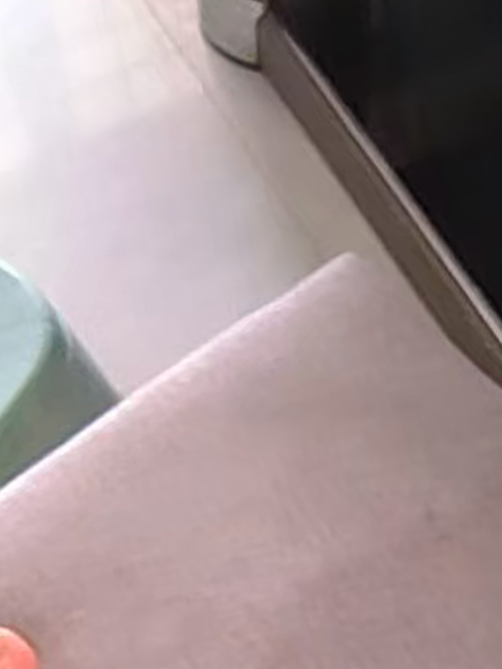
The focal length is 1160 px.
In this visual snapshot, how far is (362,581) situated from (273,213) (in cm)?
55.4

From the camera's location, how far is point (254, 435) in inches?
20.78

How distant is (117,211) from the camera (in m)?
1.043

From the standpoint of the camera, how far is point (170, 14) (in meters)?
1.158

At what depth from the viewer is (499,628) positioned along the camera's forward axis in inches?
18.61

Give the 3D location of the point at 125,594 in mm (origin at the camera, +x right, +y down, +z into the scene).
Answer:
(-54, 111, 494)

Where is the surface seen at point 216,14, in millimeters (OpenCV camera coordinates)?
(-29, -286, 1085)

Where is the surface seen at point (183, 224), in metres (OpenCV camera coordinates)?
(-0.057, -0.093, 1.022)

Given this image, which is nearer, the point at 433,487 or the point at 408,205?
the point at 433,487

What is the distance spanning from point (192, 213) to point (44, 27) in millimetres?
297

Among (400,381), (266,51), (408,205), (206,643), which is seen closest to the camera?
(206,643)

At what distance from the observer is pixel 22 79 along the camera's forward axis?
116.6 centimetres

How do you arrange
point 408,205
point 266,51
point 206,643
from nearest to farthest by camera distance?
point 206,643
point 408,205
point 266,51

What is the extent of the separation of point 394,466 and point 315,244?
47.5cm

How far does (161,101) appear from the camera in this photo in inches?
43.60

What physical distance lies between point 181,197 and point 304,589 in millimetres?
602

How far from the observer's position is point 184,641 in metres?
0.481

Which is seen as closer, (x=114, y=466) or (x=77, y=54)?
(x=114, y=466)

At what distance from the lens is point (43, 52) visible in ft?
3.847

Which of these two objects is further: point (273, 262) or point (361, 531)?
point (273, 262)

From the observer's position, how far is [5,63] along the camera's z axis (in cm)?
118.9

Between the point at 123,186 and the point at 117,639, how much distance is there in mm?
632

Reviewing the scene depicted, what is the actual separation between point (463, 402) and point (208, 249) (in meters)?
0.500
